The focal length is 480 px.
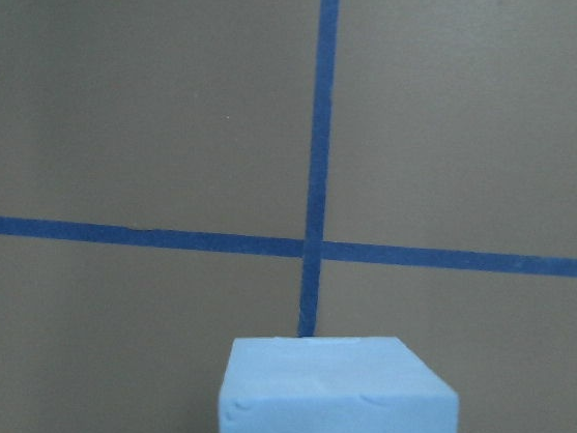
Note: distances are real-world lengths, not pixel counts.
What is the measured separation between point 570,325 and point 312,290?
136mm

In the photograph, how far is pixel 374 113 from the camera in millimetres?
256

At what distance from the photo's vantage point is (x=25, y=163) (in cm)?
26.2

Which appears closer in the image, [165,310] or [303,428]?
[303,428]

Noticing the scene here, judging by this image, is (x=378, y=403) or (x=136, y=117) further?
(x=136, y=117)

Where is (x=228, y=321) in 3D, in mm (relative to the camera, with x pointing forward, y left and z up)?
(257, 32, -56)

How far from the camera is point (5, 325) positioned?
0.857 feet

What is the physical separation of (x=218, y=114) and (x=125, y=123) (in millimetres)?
51

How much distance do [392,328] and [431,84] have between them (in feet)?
0.43

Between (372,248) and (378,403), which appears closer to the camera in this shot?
(378,403)

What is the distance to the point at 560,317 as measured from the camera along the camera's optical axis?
0.822 ft

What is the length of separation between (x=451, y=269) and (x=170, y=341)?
155mm

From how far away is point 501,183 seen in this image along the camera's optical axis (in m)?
0.25

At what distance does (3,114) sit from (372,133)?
20.3cm

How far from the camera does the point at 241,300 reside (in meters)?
0.26

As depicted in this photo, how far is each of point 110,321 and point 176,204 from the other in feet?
0.24

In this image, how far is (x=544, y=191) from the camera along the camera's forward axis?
252mm

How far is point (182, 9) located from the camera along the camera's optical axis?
260 mm

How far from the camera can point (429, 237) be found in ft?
0.83

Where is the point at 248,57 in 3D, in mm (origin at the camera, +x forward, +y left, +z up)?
(259, 22, 86)

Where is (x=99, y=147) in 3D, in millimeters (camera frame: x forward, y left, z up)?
(261, 103, 38)
